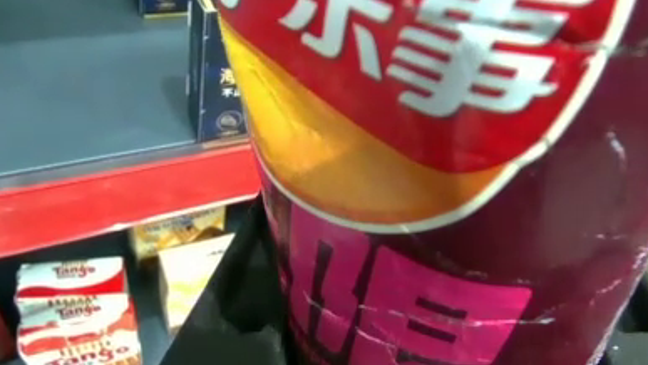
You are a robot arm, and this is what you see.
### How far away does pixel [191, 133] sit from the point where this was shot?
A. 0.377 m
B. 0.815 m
A.

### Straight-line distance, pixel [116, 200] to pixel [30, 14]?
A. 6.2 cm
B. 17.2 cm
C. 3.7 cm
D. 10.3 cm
B.

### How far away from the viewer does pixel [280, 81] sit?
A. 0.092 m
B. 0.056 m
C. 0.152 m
B.

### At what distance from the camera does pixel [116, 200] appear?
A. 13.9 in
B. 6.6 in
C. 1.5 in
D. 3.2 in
A.

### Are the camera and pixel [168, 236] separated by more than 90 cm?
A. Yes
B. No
B.

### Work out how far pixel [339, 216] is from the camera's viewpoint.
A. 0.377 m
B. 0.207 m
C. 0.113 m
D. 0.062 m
D.

